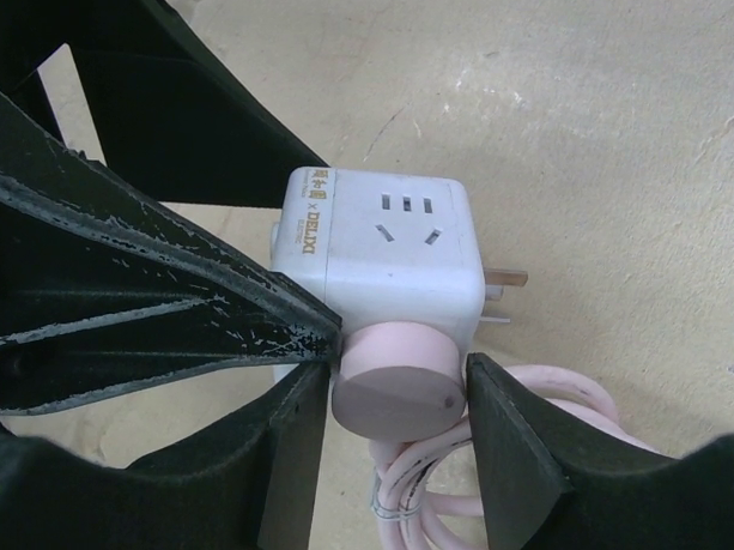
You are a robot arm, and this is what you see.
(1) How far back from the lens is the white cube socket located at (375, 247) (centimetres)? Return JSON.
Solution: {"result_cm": 14}
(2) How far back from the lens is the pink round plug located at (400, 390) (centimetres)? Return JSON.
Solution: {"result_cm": 14}
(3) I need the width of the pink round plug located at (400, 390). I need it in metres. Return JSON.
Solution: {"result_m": 0.03}
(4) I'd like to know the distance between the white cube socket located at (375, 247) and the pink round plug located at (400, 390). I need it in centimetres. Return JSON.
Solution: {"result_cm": 4}
